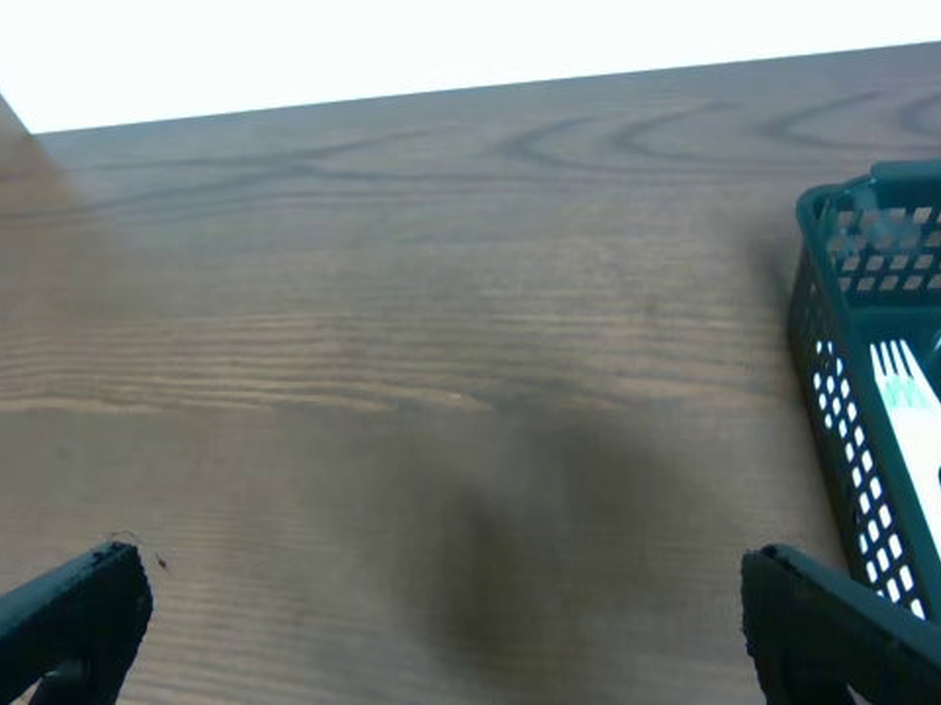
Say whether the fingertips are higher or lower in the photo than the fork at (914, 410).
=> lower
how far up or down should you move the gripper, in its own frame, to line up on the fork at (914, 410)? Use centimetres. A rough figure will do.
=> down 10cm
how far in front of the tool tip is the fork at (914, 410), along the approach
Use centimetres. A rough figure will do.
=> 21cm
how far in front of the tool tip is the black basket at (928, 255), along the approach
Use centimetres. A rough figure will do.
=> 26cm
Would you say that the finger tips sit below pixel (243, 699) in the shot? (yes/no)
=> no
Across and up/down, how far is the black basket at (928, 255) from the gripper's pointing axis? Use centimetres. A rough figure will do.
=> right 27cm; down 3cm
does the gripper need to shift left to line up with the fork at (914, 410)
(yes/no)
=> no
